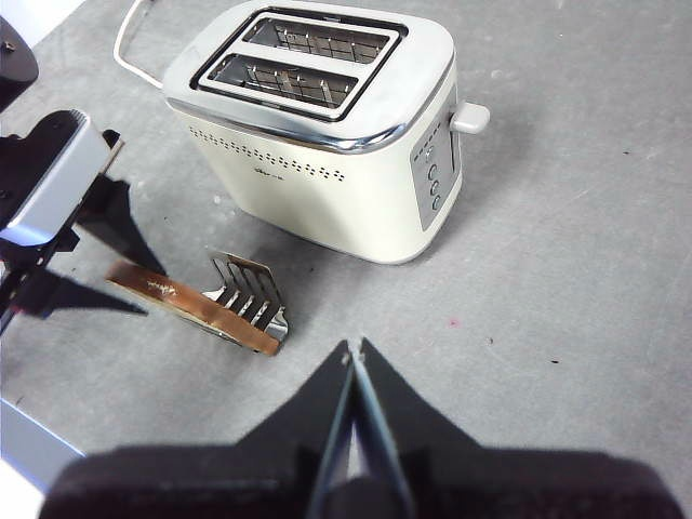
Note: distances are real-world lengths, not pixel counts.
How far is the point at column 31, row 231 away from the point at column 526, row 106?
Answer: Around 50.6 centimetres
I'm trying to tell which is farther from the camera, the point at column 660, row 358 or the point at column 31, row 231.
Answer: The point at column 660, row 358
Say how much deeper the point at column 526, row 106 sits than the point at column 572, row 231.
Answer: Around 9.8 centimetres
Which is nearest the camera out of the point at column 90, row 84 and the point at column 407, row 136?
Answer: The point at column 407, row 136
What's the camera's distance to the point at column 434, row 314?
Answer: Around 45.6 centimetres
